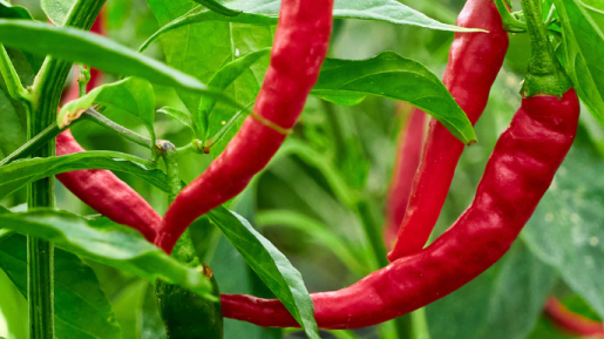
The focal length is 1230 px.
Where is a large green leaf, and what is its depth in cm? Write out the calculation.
Pixel: (343, 9)
Edges: (141, 47), (462, 28)
Size in the image = √((462 − 141)² + (47 − 28)²) = 322 px
Real size ≈ 10.1 cm
Distance from the camera = focal length × real size / size in the image = 1230 × 10.1 / 322 = 38.6 cm
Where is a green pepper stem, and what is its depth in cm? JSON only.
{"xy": [540, 42], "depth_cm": 40.3}
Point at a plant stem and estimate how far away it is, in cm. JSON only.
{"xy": [41, 268], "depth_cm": 38.7}
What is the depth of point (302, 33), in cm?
33.4
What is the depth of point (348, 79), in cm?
39.5
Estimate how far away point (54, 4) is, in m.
0.424
